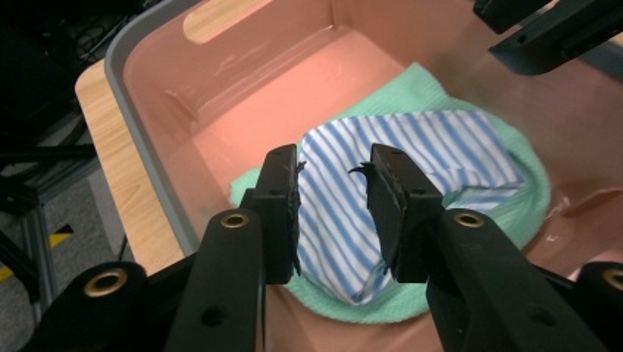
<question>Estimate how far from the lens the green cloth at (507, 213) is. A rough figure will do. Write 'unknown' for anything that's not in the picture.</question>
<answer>I'd estimate 18 centimeters.</answer>
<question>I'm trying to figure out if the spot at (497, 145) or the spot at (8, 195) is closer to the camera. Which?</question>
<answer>It looks like the spot at (497, 145) is nearer.</answer>
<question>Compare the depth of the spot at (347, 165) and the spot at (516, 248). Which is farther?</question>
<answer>I think the spot at (347, 165).</answer>
